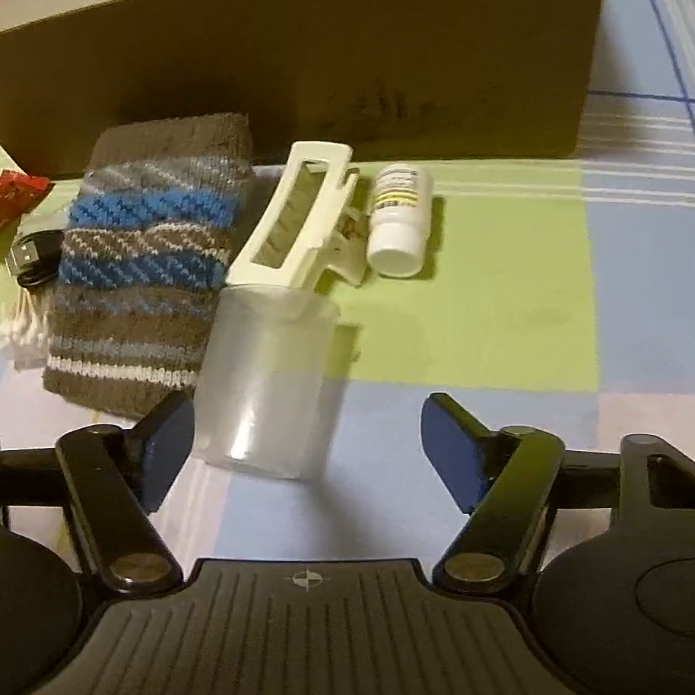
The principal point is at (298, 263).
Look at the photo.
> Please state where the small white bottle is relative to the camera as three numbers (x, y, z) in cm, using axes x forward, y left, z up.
[24.7, -4.2, 3.4]
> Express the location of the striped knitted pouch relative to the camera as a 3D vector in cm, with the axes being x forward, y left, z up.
[24.7, 7.0, 1.2]
